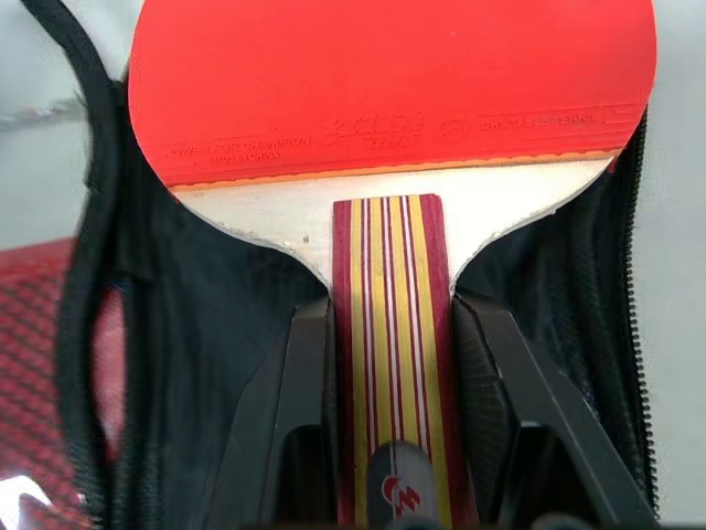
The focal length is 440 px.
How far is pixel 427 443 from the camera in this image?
7.6 centimetres

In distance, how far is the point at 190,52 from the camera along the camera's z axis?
11.9cm

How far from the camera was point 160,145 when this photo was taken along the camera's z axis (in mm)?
114

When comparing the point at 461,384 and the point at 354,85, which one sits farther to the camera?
the point at 354,85

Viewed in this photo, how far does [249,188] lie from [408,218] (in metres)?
0.040

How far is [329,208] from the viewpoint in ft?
0.338

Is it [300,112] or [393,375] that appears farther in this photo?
[300,112]

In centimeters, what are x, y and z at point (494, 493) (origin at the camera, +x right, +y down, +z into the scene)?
(2.2, 3.5, 6.5)

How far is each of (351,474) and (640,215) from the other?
104 mm

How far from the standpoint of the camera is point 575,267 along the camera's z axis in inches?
4.51

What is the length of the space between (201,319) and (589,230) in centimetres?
11.2

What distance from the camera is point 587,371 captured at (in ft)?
0.355

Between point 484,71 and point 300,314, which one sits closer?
point 300,314

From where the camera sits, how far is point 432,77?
0.110 metres

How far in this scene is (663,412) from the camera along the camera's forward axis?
0.102 meters

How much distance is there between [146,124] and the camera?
0.382ft

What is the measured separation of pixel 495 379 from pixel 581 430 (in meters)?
0.013

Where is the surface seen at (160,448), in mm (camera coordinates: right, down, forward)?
(-51, 50, 117)

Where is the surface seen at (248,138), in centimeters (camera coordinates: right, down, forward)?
(-2.5, -3.3, 11.2)

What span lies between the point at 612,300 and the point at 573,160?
0.126ft

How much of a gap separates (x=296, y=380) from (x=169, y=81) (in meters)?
0.095
